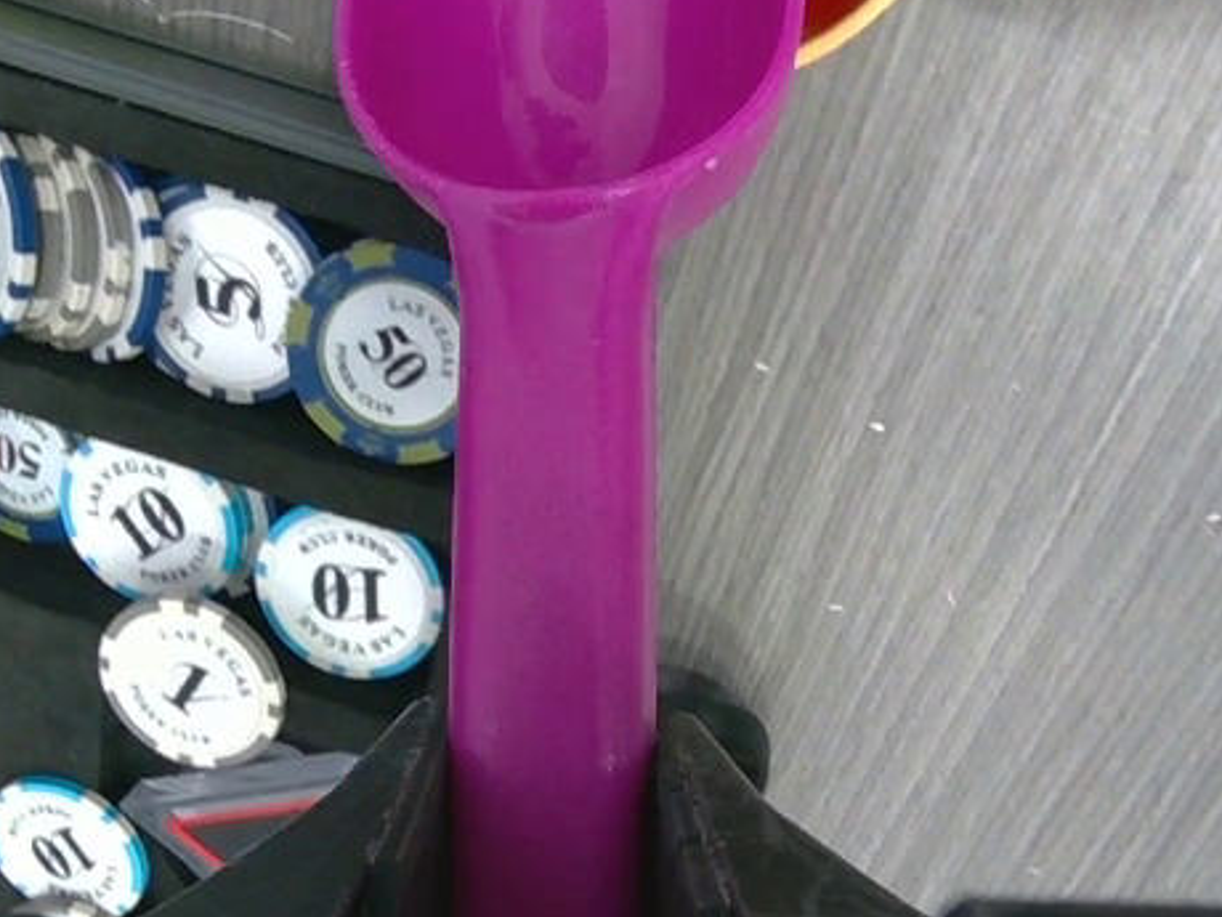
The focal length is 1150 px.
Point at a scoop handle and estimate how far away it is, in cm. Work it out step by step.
Pixel: (553, 620)
Opposite edges: (449, 707), (654, 708)
Apparent span = √((654 − 449)² + (708 − 707)²) = 205 px
True span ≈ 2.1 cm
Distance = focal length × true span / apparent span = 1150 × 2.1 / 205 = 11.8 cm
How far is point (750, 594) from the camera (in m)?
0.262
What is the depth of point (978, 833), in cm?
27.8
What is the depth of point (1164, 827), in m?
0.267
